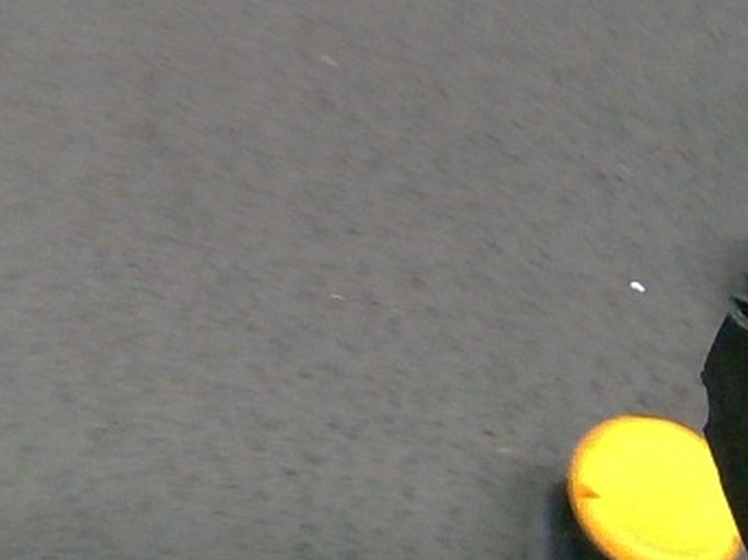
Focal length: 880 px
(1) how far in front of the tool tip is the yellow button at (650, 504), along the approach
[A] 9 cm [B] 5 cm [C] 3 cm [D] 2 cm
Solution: B
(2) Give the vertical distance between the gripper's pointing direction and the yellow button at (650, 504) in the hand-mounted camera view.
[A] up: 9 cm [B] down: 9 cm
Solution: B
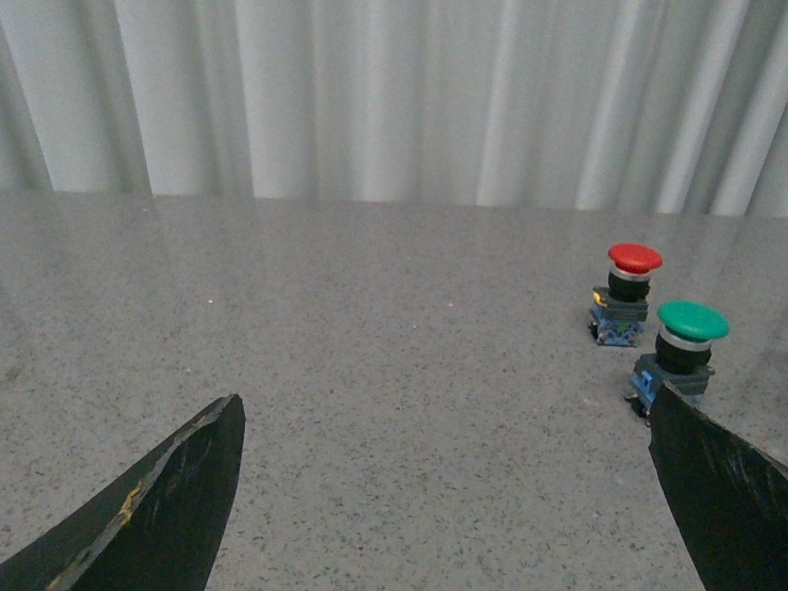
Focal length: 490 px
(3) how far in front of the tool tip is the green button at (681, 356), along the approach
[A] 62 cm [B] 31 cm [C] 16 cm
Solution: C
